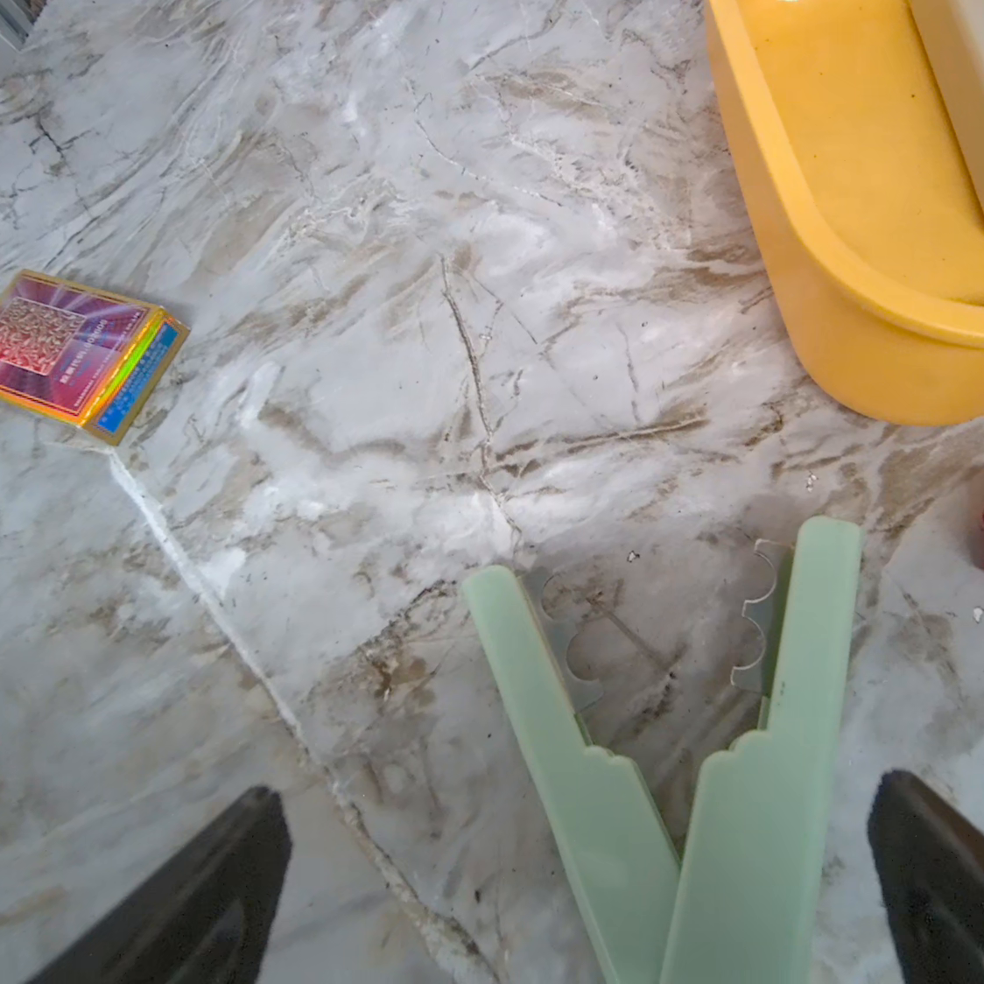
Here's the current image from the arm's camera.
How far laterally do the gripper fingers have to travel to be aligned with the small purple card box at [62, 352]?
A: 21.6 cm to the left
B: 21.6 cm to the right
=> A
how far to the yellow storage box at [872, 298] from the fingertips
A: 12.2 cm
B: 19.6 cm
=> A
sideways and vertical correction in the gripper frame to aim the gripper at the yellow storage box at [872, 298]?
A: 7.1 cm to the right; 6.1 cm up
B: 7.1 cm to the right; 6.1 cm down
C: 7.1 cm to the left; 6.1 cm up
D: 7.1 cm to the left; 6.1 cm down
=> A
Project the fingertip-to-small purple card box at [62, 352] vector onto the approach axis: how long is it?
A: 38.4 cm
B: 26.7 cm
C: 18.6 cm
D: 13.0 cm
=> C
